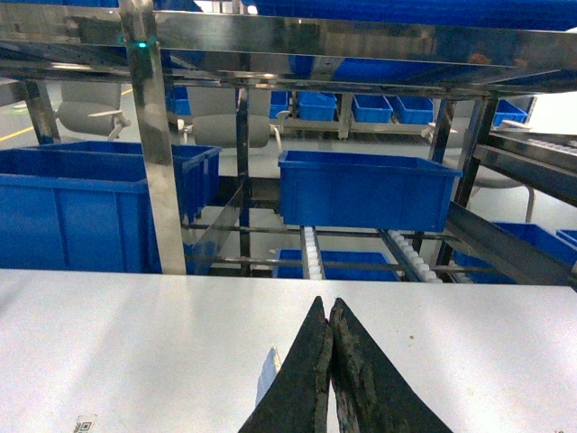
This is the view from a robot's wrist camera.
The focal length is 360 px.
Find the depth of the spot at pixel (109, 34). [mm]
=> about 390 millimetres
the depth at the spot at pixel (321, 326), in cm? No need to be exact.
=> about 8 centimetres
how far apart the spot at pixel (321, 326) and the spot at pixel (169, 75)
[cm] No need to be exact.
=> about 45 centimetres
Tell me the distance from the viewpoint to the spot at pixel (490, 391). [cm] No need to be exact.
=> about 39 centimetres
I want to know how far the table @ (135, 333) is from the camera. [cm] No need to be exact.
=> about 44 centimetres
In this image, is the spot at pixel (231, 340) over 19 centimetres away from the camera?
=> yes
